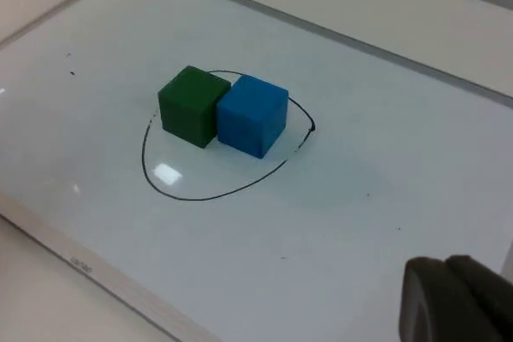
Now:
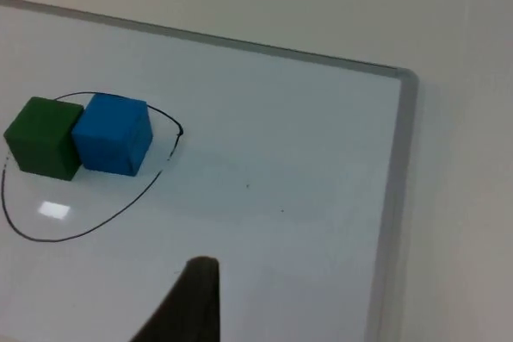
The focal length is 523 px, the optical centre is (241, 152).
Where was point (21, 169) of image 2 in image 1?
[163, 128]
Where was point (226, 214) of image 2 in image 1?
[340, 217]
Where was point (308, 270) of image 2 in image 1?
hidden
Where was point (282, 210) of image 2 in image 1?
[398, 228]
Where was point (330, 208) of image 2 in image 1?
[449, 239]
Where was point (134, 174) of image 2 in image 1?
[261, 157]
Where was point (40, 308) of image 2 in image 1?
[154, 255]
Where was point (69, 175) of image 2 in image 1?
[203, 143]
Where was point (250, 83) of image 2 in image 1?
[391, 97]
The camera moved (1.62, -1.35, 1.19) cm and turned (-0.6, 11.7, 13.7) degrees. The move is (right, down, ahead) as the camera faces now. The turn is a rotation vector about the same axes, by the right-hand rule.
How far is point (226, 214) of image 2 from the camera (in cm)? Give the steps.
In image 1: (340, 217)
Lens distortion: small
Without the rotation = (340, 217) rotated by (0.6, -11.7, -13.7) degrees = (245, 198)
Parallax in x = 245 - 226 = 19 px
Pixels from centre = 245 - 241 = 4 px
Depth = (focal length * move right - pixels from centre * move ahead) / parallax = (523 * 1.62 - 4 * 1.19) / 19 = (847.26 - 4.76) / 19 = 842.5 / 19 = 44.3 cm
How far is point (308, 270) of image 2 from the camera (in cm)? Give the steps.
In image 1: hidden, so can't triangulate
Depth by eye ≈ 41.8 cm
